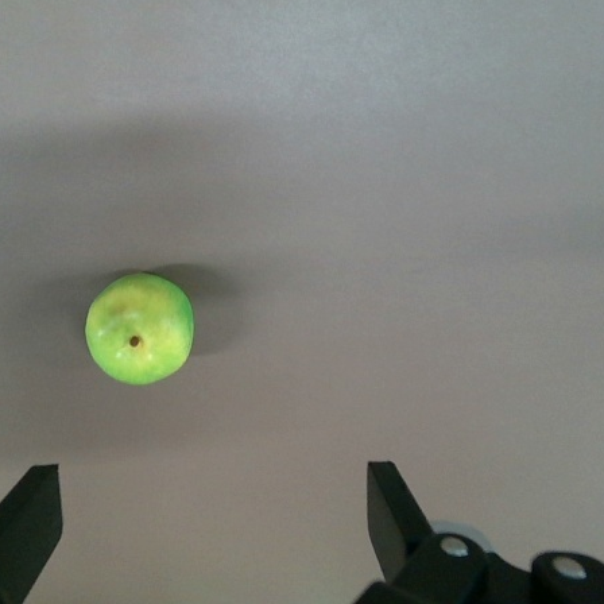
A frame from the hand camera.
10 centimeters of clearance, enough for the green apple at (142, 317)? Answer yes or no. Yes
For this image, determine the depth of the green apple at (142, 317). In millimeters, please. 366
